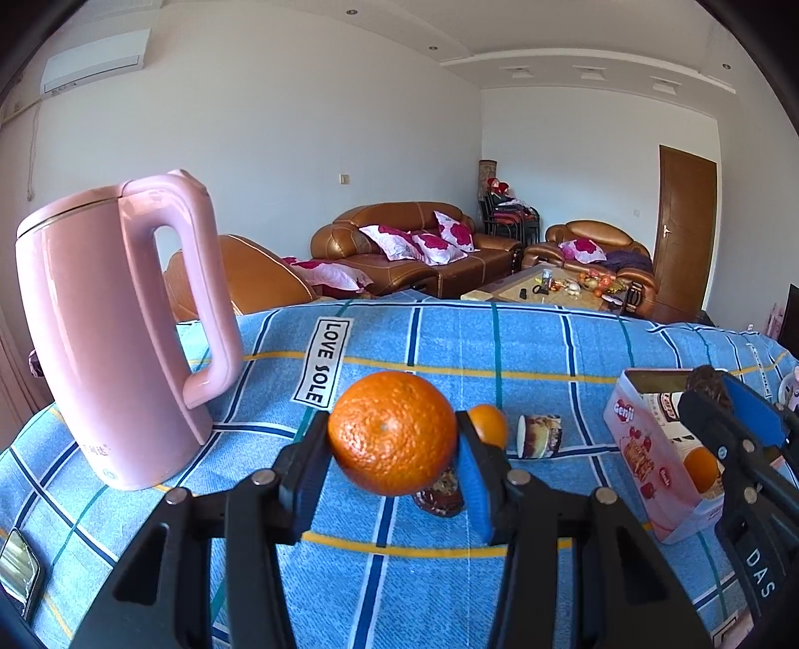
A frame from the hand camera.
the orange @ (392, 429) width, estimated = 4.3 cm
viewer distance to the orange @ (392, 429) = 9.5 cm
